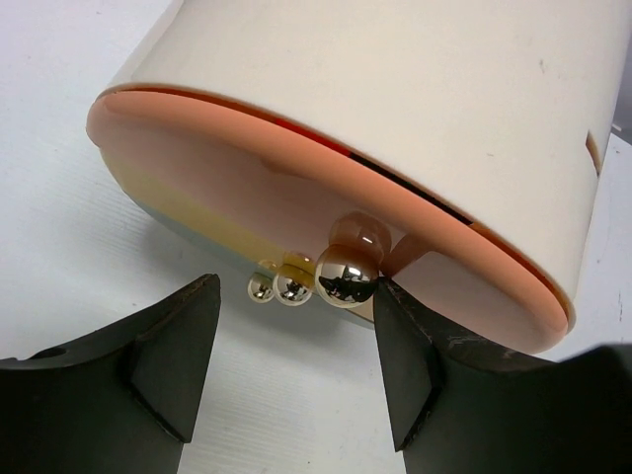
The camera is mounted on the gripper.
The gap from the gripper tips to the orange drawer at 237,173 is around 0.051 m.
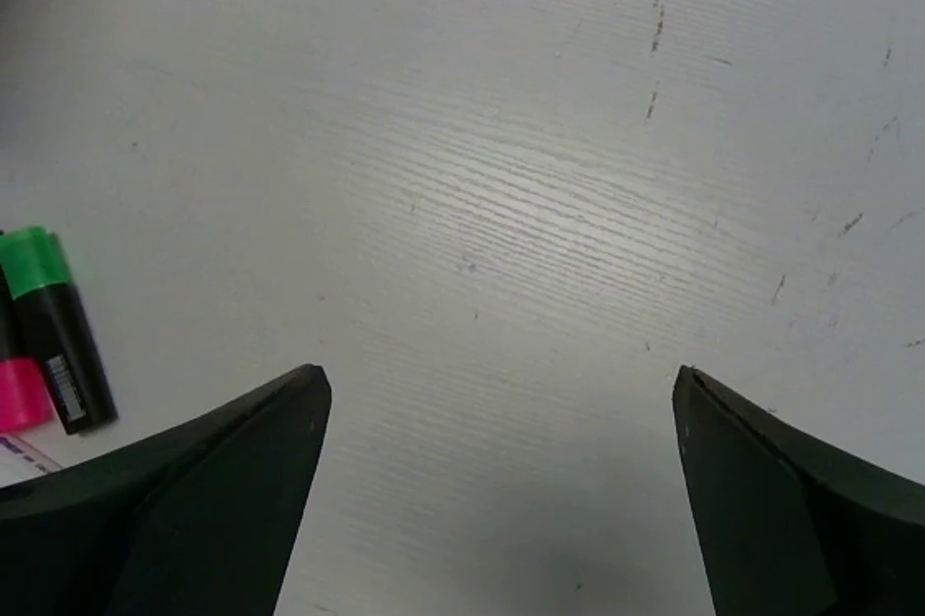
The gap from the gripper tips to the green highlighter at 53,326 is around 0.280 m.
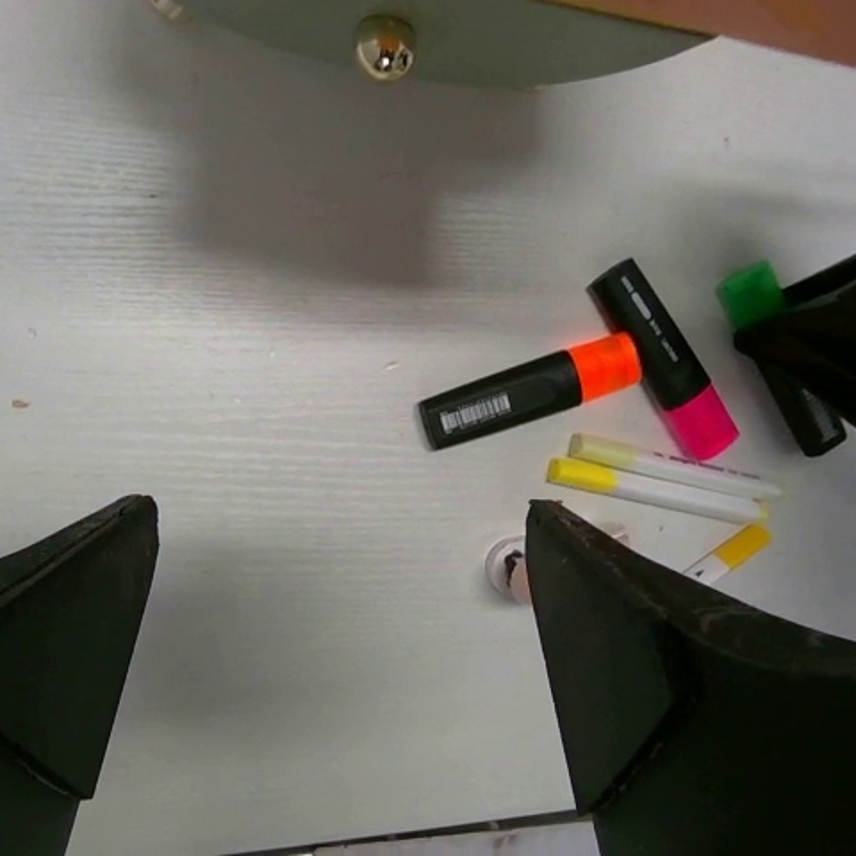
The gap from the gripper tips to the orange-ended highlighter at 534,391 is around 0.193 m.
